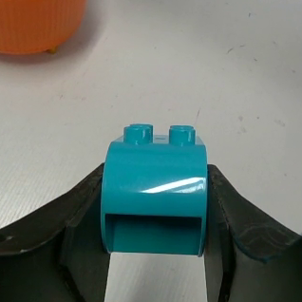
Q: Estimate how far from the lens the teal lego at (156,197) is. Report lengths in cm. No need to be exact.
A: About 11 cm.
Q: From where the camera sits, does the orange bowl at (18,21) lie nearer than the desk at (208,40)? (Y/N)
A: Y.
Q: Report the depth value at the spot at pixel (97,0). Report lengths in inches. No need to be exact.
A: About 18 in.
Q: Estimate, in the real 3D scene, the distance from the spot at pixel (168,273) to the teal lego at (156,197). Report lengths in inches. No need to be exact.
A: About 10 in.
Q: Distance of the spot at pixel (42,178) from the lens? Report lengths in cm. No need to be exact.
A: About 35 cm.
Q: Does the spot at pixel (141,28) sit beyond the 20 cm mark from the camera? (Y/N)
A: Y.
